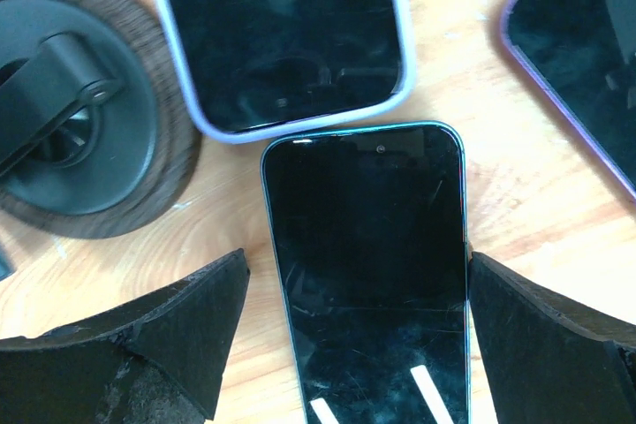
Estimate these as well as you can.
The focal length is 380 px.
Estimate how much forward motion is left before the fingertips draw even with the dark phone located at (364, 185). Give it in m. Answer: The forward offset of the dark phone located at (364, 185) from the gripper's fingertips along the tool axis is 0.012 m.
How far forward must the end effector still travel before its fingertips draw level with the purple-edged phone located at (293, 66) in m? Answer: Looking down the gripper's axis, the fingertips are behind the purple-edged phone located at (293, 66) by 0.034 m.
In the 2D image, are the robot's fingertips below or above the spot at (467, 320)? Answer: The robot's fingertips appear above the spot at (467, 320) in the 2D image.
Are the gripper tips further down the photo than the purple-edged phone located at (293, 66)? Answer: Yes.
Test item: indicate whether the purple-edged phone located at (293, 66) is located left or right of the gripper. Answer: To reach the purple-edged phone located at (293, 66), the hand has to go left.
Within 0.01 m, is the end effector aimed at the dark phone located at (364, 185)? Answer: No.
